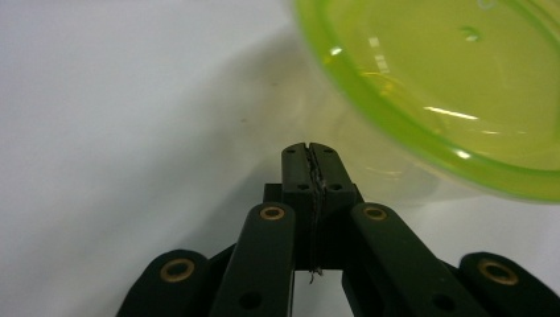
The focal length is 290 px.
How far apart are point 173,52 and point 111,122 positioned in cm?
4.6

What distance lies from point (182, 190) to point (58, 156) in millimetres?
50

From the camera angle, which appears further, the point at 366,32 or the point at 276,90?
the point at 366,32

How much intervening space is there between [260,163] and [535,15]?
227 millimetres

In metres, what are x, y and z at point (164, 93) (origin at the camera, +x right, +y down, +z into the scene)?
(-0.053, -0.030, 0.131)

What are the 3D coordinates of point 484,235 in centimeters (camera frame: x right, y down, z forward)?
(9.2, 3.5, 12.8)

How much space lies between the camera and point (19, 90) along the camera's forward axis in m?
0.121

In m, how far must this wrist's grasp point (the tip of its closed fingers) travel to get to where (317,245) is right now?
0.038

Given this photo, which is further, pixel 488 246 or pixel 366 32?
pixel 366 32

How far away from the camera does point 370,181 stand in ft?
0.409

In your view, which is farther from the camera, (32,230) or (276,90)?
(276,90)

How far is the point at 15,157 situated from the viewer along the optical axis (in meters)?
0.109

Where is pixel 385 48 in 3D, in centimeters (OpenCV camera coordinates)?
(6.0, -6.4, 16.4)

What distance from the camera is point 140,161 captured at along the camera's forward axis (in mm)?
116

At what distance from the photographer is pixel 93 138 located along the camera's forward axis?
11.7 cm

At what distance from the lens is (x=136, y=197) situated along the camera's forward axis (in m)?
0.110

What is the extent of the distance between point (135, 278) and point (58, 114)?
0.076 metres

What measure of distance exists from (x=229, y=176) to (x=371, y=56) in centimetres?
10.6

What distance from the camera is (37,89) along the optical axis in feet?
0.402

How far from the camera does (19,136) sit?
11.3 centimetres

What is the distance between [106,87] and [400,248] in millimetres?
133

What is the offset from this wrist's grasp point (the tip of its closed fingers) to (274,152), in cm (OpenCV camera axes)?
(-1.2, -1.0, 1.3)

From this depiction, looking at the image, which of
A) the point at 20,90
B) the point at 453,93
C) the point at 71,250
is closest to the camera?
the point at 71,250

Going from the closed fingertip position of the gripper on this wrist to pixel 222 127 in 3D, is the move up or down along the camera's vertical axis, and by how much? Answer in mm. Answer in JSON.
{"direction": "up", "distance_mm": 21}

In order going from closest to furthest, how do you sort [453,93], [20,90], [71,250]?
[71,250], [20,90], [453,93]

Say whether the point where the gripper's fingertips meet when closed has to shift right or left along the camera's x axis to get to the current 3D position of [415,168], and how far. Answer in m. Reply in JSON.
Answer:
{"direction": "right", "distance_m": 0.055}

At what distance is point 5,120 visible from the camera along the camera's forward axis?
11.5 centimetres
